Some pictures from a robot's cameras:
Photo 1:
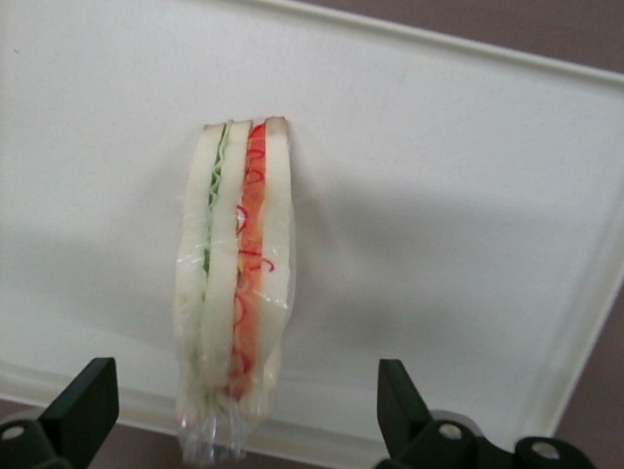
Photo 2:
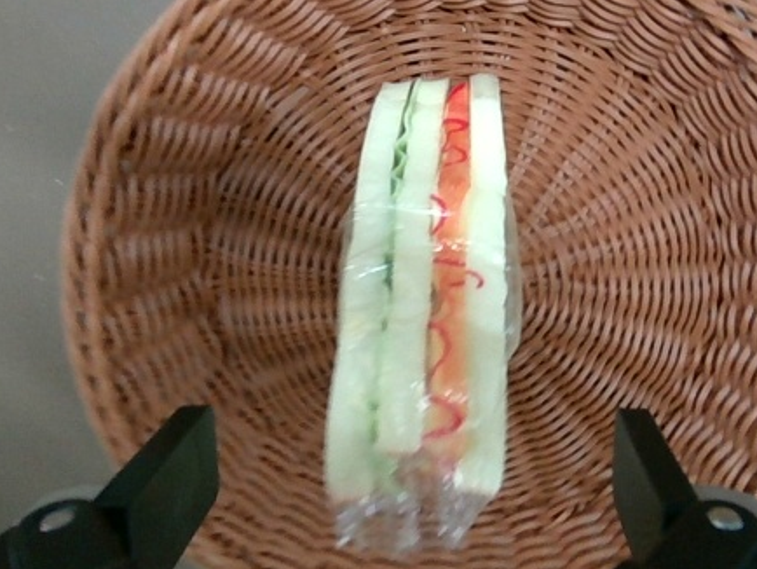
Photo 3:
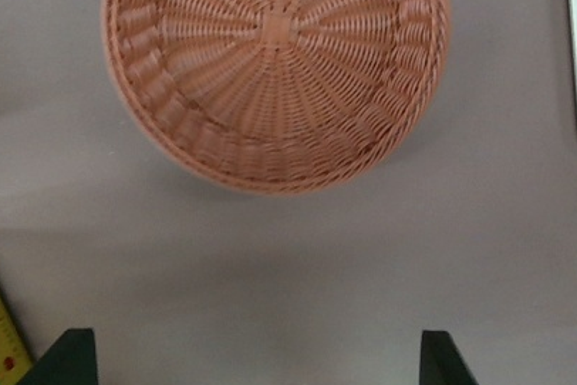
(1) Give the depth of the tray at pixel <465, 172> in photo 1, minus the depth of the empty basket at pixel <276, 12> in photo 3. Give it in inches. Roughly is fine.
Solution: -10 inches
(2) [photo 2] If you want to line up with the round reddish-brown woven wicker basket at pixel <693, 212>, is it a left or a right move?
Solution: Right
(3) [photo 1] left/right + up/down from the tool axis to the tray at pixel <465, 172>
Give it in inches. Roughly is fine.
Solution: 4 inches to the right, then 3 inches up
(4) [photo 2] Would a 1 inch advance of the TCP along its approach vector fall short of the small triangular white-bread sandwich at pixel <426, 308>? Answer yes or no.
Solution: Yes
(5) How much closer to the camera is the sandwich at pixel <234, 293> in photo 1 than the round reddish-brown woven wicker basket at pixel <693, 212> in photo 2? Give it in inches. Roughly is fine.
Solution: 4 inches
